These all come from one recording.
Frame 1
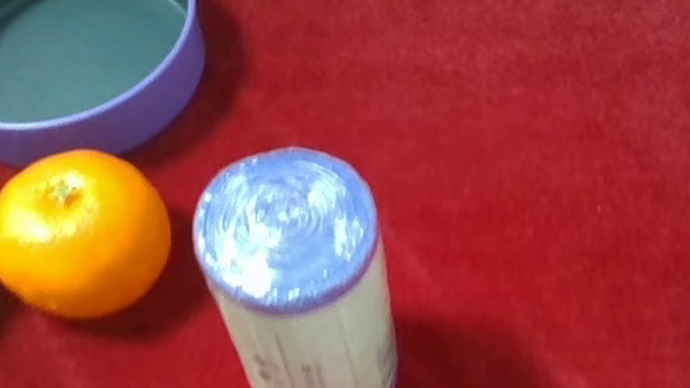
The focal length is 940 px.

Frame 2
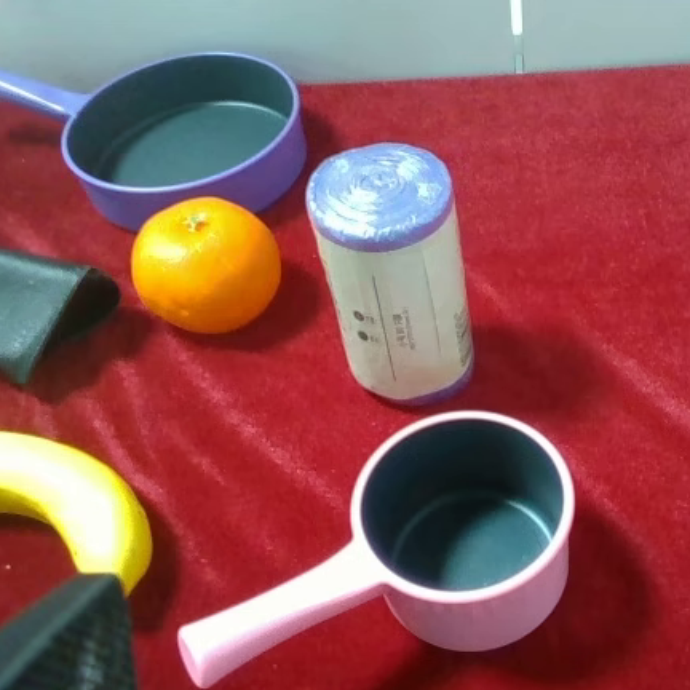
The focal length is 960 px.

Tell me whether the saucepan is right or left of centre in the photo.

Right

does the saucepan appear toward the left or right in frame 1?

Left

